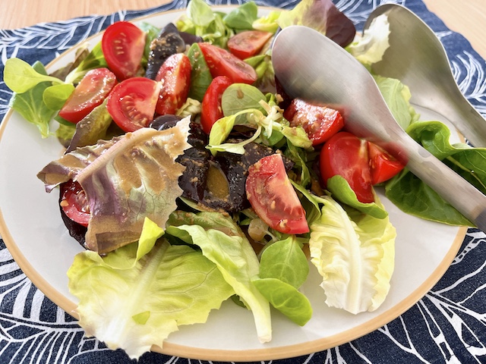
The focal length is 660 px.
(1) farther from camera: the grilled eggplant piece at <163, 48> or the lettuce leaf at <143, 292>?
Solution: Comparing the lettuce leaf at <143, 292> and the grilled eggplant piece at <163, 48>, the more distant object is the grilled eggplant piece.
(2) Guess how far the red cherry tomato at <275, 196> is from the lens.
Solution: In this image, the depth of the red cherry tomato at <275, 196> is roughly 35.4 cm.
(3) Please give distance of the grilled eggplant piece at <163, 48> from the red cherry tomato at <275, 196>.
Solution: Taking depth into account, the grilled eggplant piece at <163, 48> and the red cherry tomato at <275, 196> are 13.5 cm apart.
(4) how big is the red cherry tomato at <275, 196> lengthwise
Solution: End to end, the red cherry tomato at <275, 196> spans about 4.3 cm.
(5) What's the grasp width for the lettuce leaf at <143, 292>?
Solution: The width of the lettuce leaf at <143, 292> is 7.4 cm.
